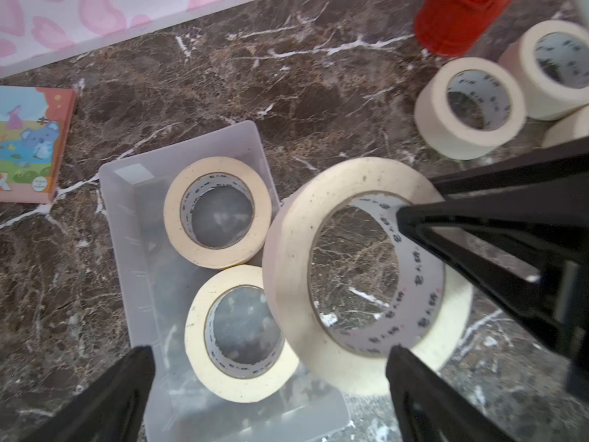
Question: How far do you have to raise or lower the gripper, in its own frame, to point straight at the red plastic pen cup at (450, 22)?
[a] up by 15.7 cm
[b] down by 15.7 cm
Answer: [a]

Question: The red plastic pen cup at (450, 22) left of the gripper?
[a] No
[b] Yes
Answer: [a]

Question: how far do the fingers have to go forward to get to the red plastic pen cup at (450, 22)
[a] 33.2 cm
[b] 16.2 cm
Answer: [a]

